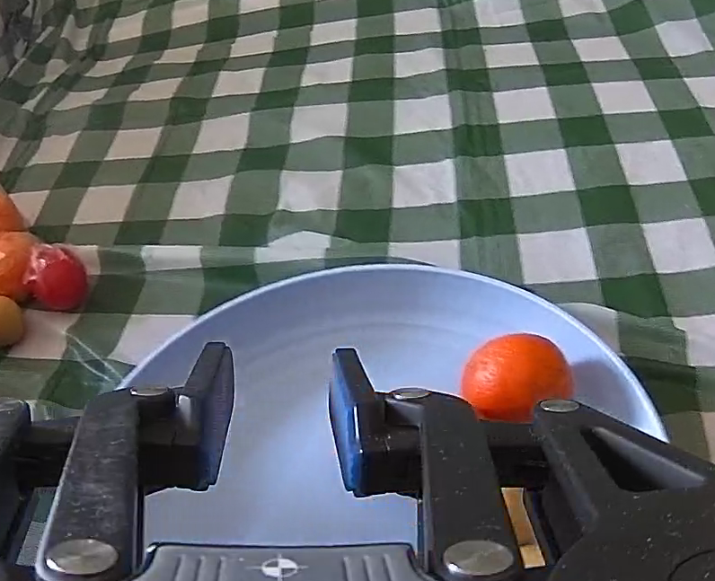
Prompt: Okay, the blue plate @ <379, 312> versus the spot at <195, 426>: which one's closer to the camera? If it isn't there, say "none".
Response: spot at <195, 426>

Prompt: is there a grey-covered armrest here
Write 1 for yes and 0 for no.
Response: 0

